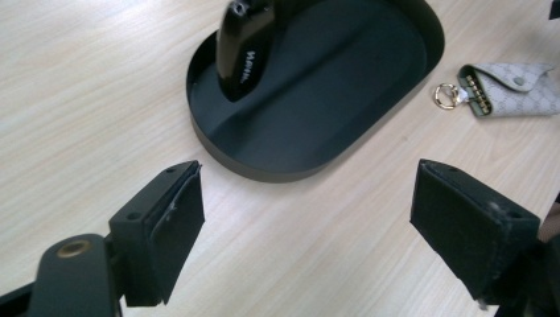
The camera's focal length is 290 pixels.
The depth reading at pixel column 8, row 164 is 207mm.
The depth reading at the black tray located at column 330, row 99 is 282mm.
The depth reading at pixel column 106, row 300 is 49mm.
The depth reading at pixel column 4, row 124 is 217mm.
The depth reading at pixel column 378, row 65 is 310mm.
